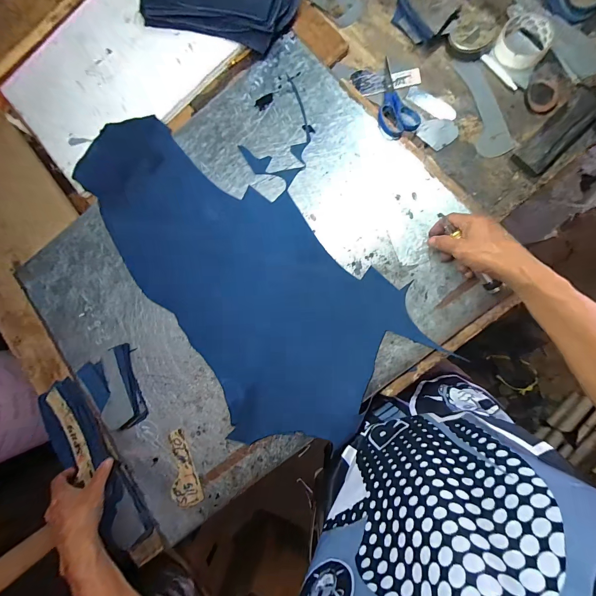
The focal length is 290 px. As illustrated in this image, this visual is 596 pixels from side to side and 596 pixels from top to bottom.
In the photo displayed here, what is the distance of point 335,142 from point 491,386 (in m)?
1.290

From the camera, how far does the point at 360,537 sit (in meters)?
0.298

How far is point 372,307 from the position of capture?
1.615 ft

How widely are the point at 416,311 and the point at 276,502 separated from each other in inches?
60.09

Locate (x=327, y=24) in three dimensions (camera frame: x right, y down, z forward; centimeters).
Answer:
(5.8, -53.5, 55.8)

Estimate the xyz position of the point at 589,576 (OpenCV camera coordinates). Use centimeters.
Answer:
(16.4, 15.7, 16.0)

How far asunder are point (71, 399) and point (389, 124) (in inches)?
30.40

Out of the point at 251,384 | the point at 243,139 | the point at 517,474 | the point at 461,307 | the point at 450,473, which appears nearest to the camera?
the point at 517,474

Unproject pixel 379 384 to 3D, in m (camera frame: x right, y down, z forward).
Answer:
(0.134, 0.142, 0.470)

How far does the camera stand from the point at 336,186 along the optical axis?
51.9 centimetres

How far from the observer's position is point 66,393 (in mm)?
537

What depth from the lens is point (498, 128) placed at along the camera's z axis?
0.502 meters

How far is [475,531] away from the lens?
0.218 m

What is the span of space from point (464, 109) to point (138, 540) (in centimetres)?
95.2

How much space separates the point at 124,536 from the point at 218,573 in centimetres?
111.1

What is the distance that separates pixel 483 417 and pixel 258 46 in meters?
0.736

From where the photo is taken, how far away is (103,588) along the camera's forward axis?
0.349m

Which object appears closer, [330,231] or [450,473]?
[450,473]

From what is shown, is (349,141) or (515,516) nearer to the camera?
(515,516)

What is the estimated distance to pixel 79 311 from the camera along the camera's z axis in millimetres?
581

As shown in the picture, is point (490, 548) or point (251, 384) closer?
point (490, 548)

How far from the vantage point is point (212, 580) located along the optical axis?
1.232m

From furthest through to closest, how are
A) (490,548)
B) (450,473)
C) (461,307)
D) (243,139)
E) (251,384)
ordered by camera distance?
(243,139), (251,384), (461,307), (450,473), (490,548)
